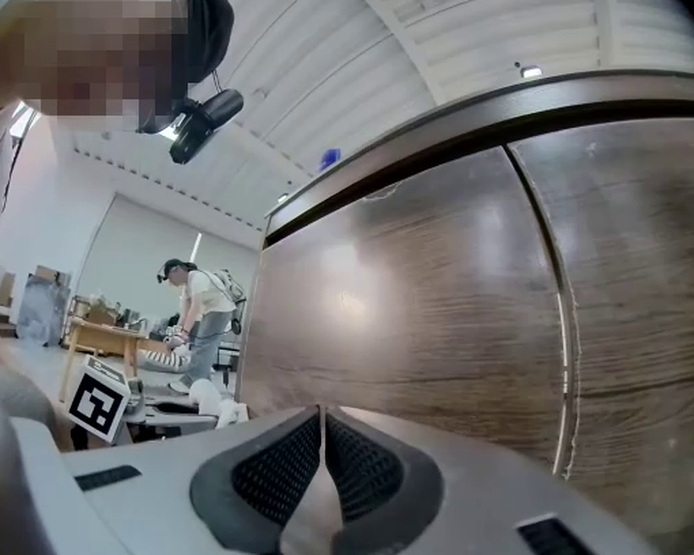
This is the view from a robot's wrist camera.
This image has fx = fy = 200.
Q1. How far does the point at column 191, row 249 lie from the point of view of this shot?
A1. about 3.37 m

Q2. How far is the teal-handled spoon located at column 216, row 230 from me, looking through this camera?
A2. no teal-handled spoon visible

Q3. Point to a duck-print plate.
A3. not in frame

